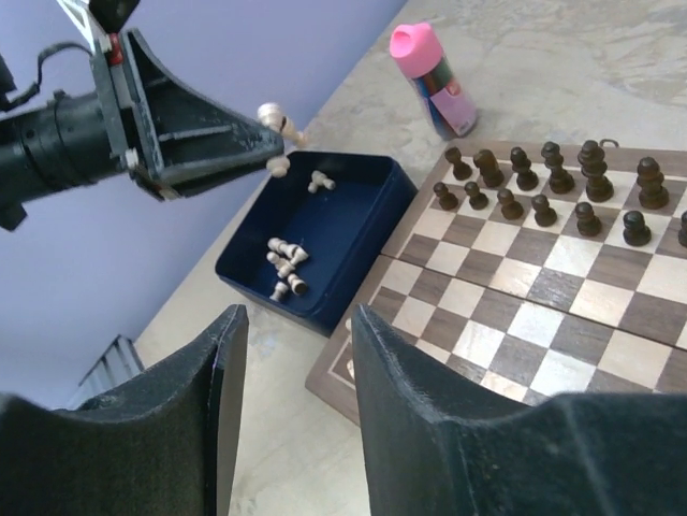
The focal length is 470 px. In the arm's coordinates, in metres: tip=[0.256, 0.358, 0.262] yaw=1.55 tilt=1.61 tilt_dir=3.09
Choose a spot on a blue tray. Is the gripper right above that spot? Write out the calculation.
Blue tray: at (340, 220)
Where the gripper would land: (518, 482)
Error right in the image ≈ -0.114 m
Error up in the image ≈ 0.311 m
Image right, in the arm's axes = (cos(yaw), sin(yaw)) = (cos(1.55), sin(1.55)) = (0.021, 1.000)
Image up, in the arm's axes = (-sin(yaw), cos(yaw)) = (-1.000, 0.021)
Move = error right × image right + error up × image up = -0.114 × (0.021, 1.000) + 0.311 × (-1.000, 0.021) = (-0.313, -0.107) m
New position = tip + move = (0.256, 0.358) + (-0.313, -0.107) = (-0.057, 0.251) m
Length of the move = √((-0.313)² + (-0.107)²) = 0.331 m
Lined up (within 0.02 m)? 0.331 ≥ 0.02, so no
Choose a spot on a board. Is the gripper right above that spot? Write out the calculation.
Board: at (550, 311)
Where the gripper would land: (518, 482)
Error right in the image ≈ 0.055 m
Error up in the image ≈ 0.103 m
Image right, in the arm's axes = (cos(yaw), sin(yaw)) = (cos(1.55), sin(1.55)) = (0.021, 1.000)
Image up, in the arm's axes = (-sin(yaw), cos(yaw)) = (-1.000, 0.021)
Move = error right × image right + error up × image up = 0.055 × (0.021, 1.000) + 0.103 × (-1.000, 0.021) = (-0.102, 0.057) m
New position = tip + move = (0.256, 0.358) + (-0.102, 0.057) = (0.154, 0.415) m
Length of the move = √((-0.102)² + 0.057²) = 0.117 m
Lined up (within 0.02 m)? 0.117 ≥ 0.02, so no
